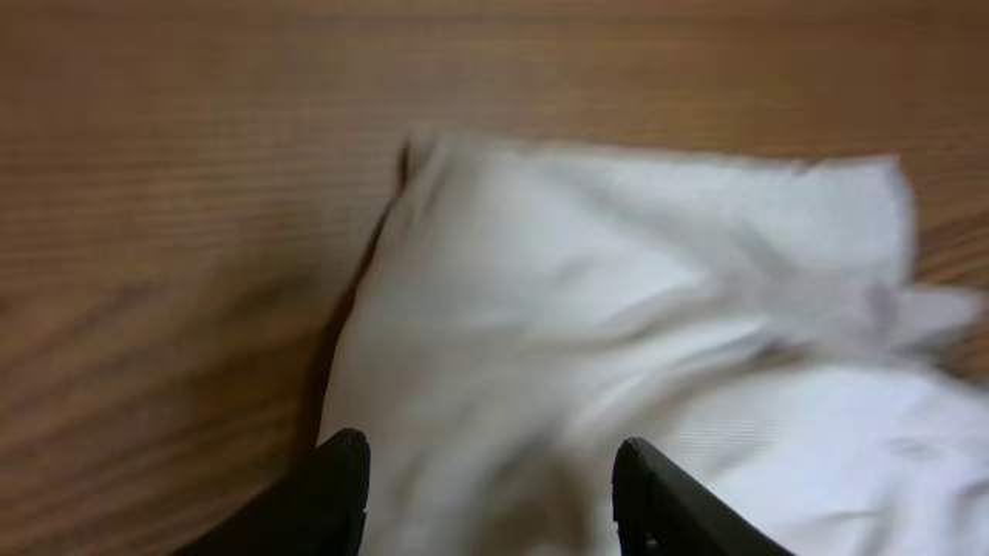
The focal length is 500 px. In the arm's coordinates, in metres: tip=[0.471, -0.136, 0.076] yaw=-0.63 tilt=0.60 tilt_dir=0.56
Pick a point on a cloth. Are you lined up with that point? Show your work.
Cloth: pixel (615, 294)
Going straight down, the gripper lands at: (432, 396)
Offset right in the image ≈ 0.073 m
Offset up in the image ≈ 0.039 m
Image right, in the arm's axes = (cos(yaw), sin(yaw)) = (cos(-0.63), sin(-0.63)) = (0.808, -0.589)
Image up, in the arm's axes = (-sin(yaw), cos(yaw)) = (0.589, 0.808)
Move = offset right × image right + offset up × image up = 0.073 × (0.808, -0.589) + 0.039 × (0.589, 0.808) = (0.082, -0.011) m
New position = tip + move = (0.471, -0.136) + (0.082, -0.011) = (0.553, -0.147) m
Distance to move = √(0.082² + (-0.011)²) = 0.083 m
Lined up (within 0.02 m)? 0.083 ≥ 0.02, so no
